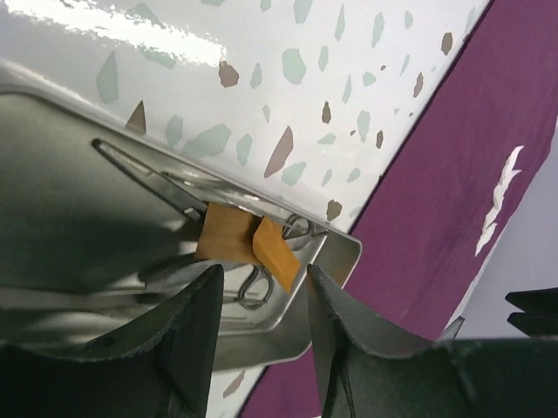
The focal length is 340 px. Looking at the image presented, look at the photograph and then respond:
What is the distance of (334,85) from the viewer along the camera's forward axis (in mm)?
179

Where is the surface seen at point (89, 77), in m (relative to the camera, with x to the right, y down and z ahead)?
(-0.059, -0.041, 0.101)

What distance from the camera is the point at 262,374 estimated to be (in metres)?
0.256

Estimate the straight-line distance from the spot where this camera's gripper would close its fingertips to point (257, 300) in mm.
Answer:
70

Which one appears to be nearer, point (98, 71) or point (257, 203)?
point (98, 71)

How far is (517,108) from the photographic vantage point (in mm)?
431

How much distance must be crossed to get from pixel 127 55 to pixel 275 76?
6.4 cm

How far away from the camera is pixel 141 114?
0.117 m

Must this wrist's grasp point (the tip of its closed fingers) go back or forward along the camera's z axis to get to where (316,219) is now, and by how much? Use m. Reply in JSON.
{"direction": "forward", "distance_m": 0.057}

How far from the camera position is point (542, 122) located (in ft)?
1.865

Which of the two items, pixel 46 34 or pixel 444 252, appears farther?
pixel 444 252

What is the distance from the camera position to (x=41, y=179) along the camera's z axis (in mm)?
104

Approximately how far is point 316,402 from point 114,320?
0.948 ft

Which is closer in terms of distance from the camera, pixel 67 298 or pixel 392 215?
pixel 67 298

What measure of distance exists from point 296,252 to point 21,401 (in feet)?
0.614

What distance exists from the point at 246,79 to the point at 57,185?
0.080 metres

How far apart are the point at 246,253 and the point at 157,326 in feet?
0.293

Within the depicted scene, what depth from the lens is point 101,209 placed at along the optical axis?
0.121m

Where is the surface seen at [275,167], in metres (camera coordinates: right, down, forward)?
(-0.005, -0.023, 0.174)

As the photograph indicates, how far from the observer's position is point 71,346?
0.131m

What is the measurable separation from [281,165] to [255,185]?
0.059 ft

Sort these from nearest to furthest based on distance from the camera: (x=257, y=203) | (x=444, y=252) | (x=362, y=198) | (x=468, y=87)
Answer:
(x=257, y=203)
(x=362, y=198)
(x=468, y=87)
(x=444, y=252)

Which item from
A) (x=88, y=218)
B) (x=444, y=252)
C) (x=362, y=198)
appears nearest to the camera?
(x=88, y=218)

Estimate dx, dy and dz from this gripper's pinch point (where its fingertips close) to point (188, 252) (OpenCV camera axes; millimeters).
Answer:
(-36, -6, 8)

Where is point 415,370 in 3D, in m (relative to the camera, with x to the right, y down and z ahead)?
(0.016, 0.019, 0.041)

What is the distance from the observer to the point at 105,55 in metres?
0.102

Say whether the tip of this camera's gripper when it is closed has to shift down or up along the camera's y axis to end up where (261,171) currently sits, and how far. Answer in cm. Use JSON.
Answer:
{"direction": "up", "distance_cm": 4.4}
